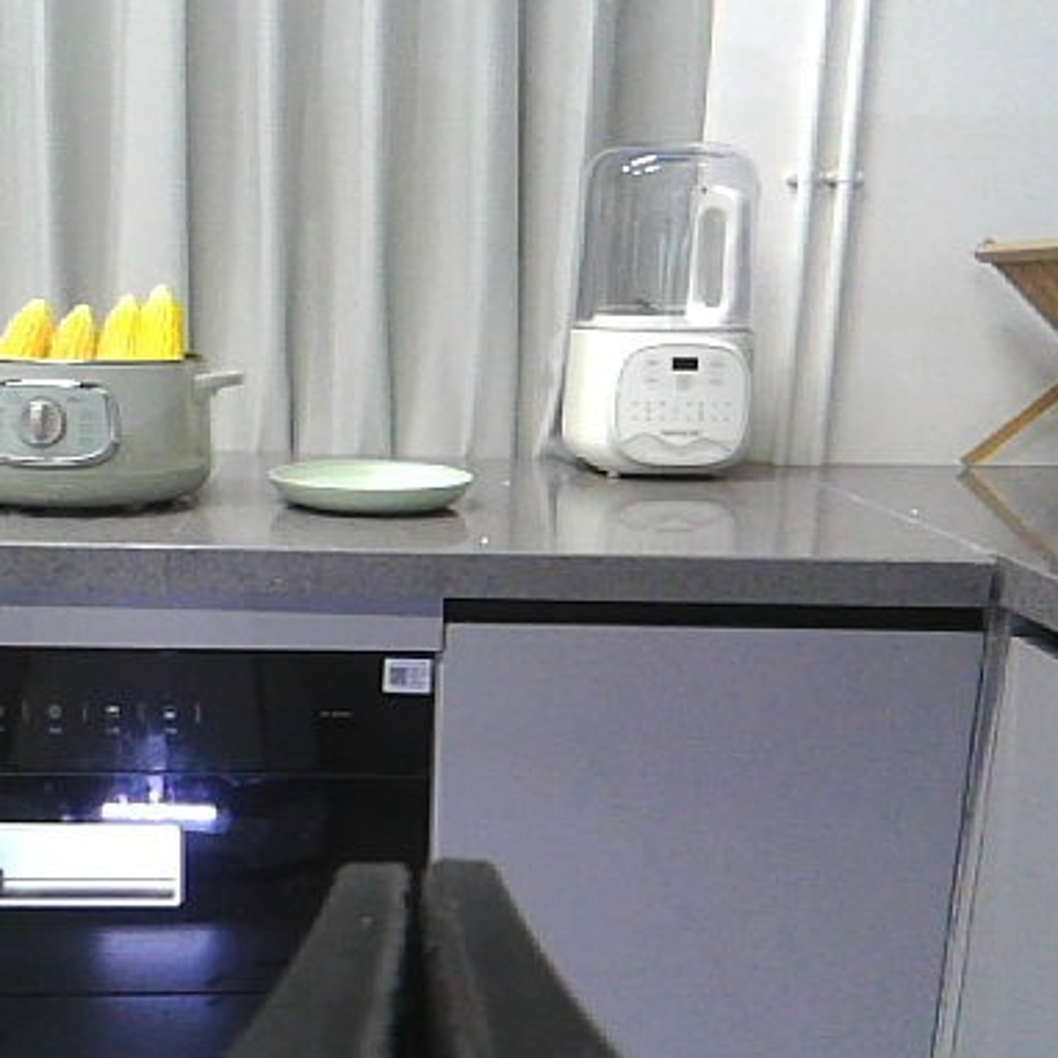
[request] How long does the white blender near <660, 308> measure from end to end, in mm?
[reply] I make the white blender near <660, 308> about 369 mm.
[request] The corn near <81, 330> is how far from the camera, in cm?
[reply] Estimated at 136.3 cm.
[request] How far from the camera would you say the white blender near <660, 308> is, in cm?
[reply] The depth is 161.1 cm.
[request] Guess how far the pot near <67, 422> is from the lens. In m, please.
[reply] I'd say 1.183 m.
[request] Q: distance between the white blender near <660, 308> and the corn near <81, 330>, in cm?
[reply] About 66.7 cm, straight-line.
